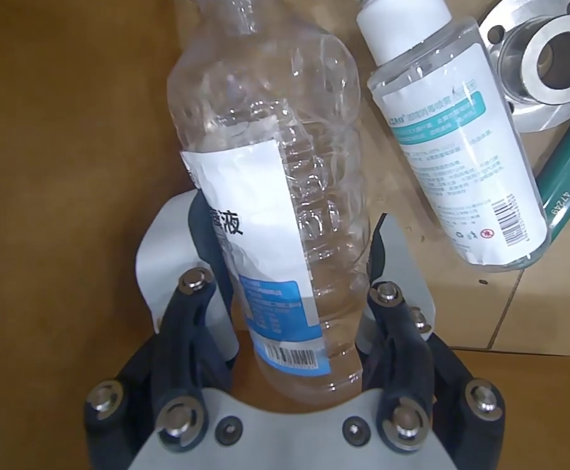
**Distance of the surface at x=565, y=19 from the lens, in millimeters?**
89 millimeters.

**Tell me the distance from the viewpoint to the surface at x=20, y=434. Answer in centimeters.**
8.1 centimeters.

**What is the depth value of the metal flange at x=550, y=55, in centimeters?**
10.5 centimeters.

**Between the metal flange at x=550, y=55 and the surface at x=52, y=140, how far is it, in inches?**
7.1 inches.

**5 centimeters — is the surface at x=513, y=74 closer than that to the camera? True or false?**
False.

